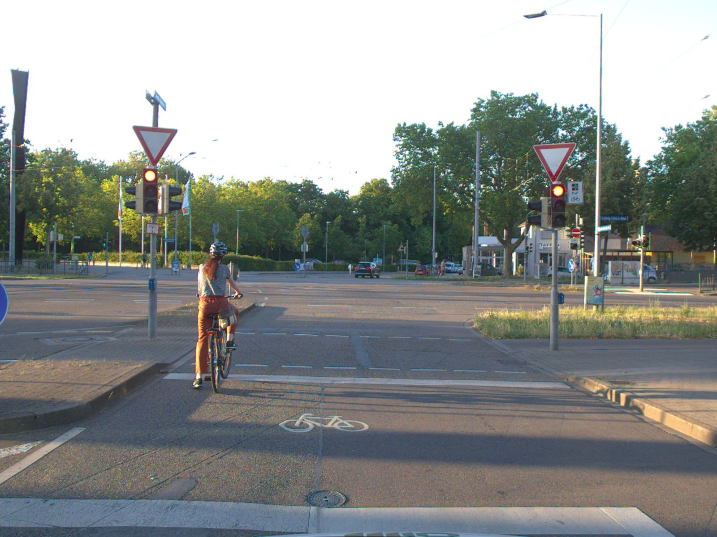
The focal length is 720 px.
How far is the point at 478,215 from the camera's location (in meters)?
60.3

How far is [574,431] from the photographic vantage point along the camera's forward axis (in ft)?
23.1

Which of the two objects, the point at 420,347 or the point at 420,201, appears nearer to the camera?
the point at 420,347

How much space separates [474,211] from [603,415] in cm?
6385

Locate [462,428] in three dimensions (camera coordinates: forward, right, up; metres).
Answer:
(7.20, 1.04, -1.52)

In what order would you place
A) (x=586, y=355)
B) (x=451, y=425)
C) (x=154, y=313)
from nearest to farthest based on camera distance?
(x=451, y=425) < (x=586, y=355) < (x=154, y=313)

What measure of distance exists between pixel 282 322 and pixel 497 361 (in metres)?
7.20

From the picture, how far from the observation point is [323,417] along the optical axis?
7.56 m

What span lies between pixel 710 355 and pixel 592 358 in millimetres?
2073

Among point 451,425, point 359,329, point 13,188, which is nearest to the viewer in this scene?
point 451,425

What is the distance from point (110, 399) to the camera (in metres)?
7.85

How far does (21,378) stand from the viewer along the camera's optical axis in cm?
869

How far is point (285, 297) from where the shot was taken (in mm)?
28327

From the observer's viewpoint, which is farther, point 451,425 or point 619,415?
point 619,415

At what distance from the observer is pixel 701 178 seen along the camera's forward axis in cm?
6020

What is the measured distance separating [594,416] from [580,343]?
7405mm

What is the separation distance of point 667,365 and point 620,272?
39123 millimetres

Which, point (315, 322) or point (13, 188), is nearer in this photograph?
point (315, 322)

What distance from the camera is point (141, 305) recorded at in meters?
23.4

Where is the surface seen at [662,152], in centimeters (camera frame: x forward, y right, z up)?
(6960, 2935, 1064)

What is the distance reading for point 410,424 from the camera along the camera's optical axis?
733cm

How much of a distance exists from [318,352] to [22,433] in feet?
22.4

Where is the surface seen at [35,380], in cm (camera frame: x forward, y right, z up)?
(838, -372, -124)
